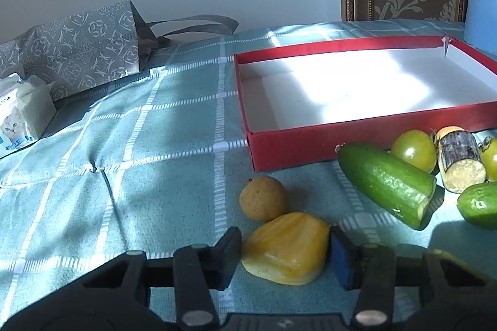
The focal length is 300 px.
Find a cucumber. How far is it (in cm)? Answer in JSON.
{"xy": [403, 189], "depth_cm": 16.2}
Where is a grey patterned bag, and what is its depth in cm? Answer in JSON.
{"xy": [83, 51], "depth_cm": 36.3}
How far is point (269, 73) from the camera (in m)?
0.35
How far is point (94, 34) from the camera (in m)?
0.36
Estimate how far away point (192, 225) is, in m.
0.18
